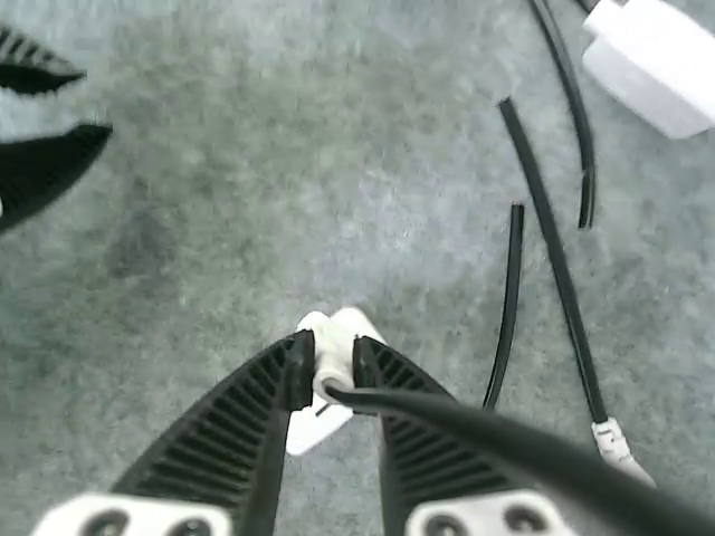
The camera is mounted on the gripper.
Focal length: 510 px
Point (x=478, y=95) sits 198 millimeters from the camera.
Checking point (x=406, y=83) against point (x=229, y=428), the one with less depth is point (x=229, y=428).
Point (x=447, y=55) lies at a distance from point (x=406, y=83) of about 19 millimeters.
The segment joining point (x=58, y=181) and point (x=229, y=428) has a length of 99 millimeters.
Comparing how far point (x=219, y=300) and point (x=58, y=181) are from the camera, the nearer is point (x=58, y=181).
